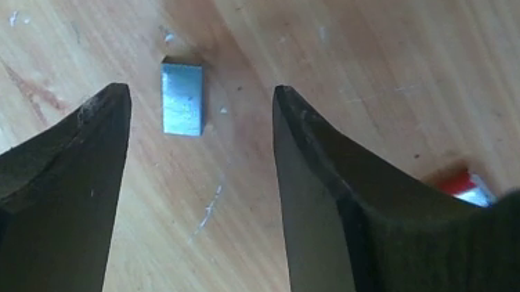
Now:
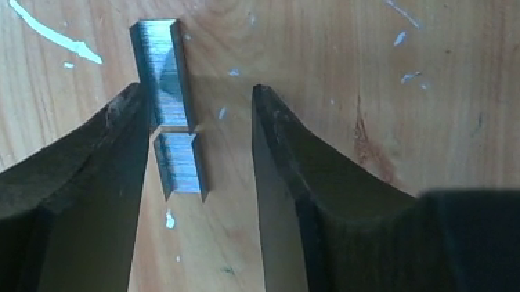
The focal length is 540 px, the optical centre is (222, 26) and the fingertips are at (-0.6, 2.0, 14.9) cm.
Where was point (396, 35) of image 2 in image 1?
out of view
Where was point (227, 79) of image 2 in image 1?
out of view
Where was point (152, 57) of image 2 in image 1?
out of view
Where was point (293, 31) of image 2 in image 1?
out of view
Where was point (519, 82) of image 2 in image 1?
out of view
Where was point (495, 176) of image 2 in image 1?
[112, 65]
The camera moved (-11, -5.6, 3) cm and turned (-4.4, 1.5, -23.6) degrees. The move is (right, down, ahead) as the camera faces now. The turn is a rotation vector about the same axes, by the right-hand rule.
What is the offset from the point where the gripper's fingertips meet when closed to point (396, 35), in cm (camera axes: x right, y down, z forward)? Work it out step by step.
In image 1: out of view, so can't triangulate
Depth ≈ 13.5 cm
Right of the camera = (x - centre x) · depth / focal length = (396 - 222) · 13.5 / 540 = 4.3 cm
Down from the camera = (y - centre y) · depth / focal length = (35 - 26) · 13.5 / 540 = 0.2 cm
Offset = (right, down, depth) - fingertips = (4.3, 0.2, 13.5) - (-0.6, 2.0, 14.9) = (4.9, -1.8, -1.4) cm
Between the fingers? no
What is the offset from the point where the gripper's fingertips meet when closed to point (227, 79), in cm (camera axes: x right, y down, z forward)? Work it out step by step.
In image 1: out of view, so can't triangulate
Depth ≈ 15.3 cm
Right of the camera = (x - centre x) · depth / focal length = (227 - 222) · 15.3 / 540 = 0.1 cm
Down from the camera = (y - centre y) · depth / focal length = (79 - 26) · 15.3 / 540 = 1.5 cm
Offset = (right, down, depth) - fingertips = (0.1, 1.5, 15.3) - (-0.6, 2.0, 14.9) = (0.7, -0.5, 0.4) cm
Between the fingers? maybe
